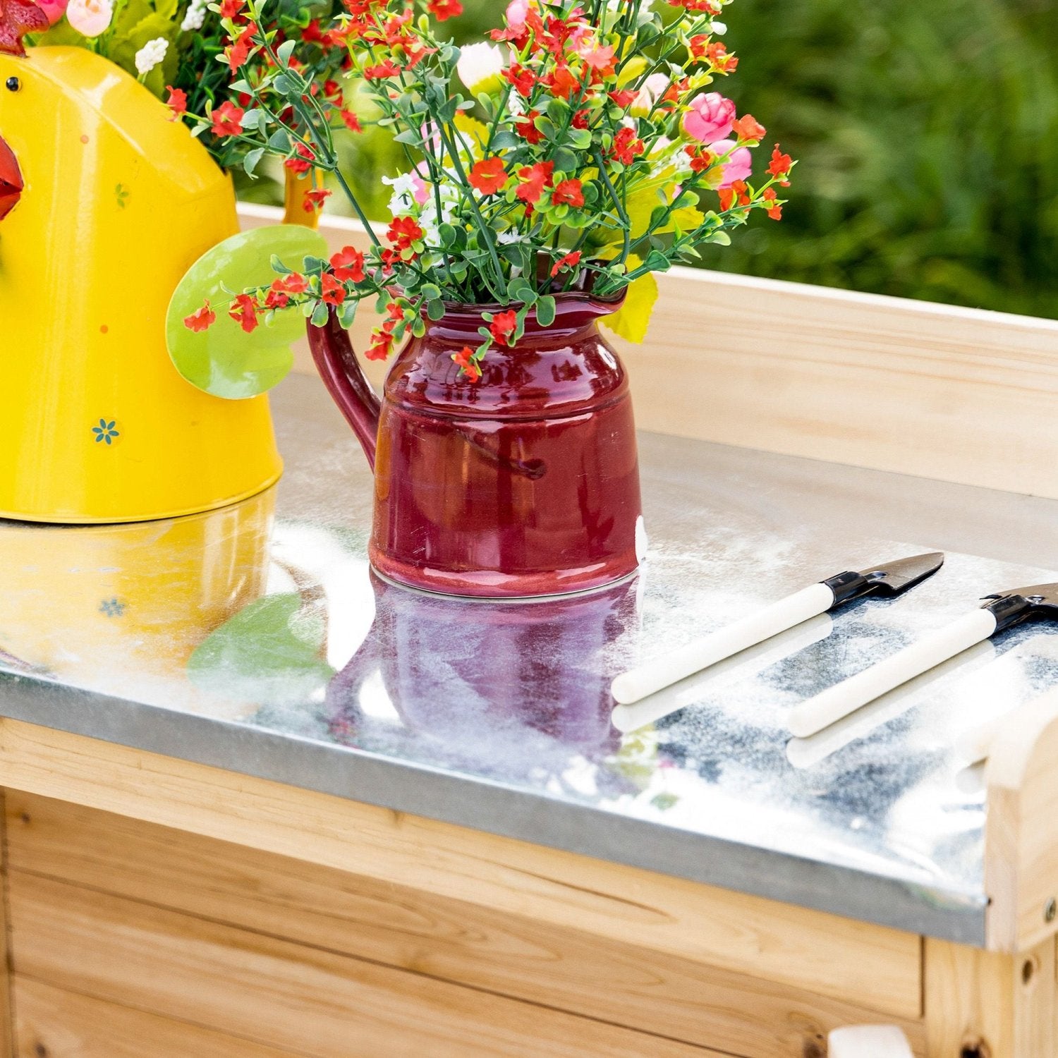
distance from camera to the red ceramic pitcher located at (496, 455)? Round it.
1.19 m
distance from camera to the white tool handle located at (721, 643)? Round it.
1.14 m
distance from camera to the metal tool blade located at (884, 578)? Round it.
1.24 m
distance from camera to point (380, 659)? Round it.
1.16 m
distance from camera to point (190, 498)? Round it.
1.35 m
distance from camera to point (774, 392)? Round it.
1.48 m
